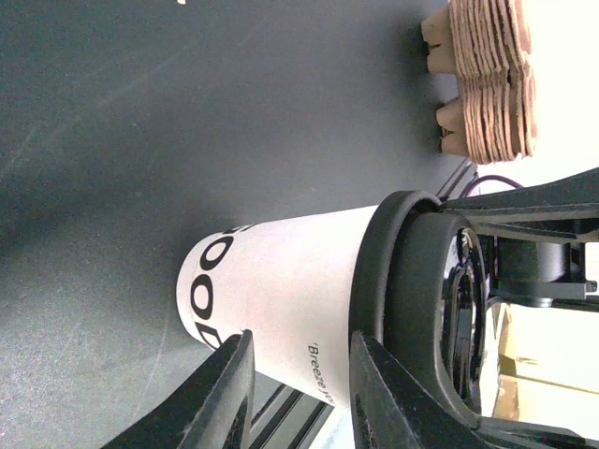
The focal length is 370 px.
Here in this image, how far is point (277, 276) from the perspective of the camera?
0.127 meters

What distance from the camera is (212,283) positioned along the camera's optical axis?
152 millimetres

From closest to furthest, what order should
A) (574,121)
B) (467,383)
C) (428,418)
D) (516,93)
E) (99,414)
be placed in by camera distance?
(428,418) < (467,383) < (99,414) < (516,93) < (574,121)

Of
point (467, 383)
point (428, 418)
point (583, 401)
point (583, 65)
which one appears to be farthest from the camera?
point (583, 401)

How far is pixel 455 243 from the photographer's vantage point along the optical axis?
0.115 m

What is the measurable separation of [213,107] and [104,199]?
0.253 ft

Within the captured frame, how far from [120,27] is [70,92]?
38mm

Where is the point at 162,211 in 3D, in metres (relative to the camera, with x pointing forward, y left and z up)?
(0.171, 0.065, 0.007)

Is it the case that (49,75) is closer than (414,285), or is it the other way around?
(414,285)

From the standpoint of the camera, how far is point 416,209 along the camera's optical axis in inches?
4.92

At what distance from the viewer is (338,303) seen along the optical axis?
10.7cm

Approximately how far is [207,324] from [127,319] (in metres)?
0.035

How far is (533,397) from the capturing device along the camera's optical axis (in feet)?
10.647

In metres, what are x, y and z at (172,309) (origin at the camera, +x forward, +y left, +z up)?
(0.175, 0.061, -0.039)

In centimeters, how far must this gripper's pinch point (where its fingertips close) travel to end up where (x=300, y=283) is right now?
2.7

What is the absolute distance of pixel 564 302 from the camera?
1.101 ft

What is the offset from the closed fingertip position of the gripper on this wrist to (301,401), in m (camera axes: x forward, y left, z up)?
(0.157, 0.000, -0.088)

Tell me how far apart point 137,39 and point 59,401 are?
0.152 m

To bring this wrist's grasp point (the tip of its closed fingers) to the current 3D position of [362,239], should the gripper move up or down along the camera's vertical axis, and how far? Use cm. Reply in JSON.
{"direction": "up", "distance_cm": 2.9}

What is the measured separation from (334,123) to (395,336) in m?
0.219

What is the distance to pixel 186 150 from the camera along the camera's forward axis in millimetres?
182

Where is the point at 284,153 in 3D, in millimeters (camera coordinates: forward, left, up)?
(240, 11, 48)

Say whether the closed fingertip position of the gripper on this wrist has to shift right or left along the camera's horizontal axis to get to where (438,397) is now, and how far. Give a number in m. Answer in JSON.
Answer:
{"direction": "right", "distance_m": 0.036}

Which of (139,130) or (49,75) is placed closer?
(49,75)

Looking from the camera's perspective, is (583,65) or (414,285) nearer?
(414,285)

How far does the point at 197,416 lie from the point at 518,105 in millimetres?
470

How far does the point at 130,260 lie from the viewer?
0.159 metres
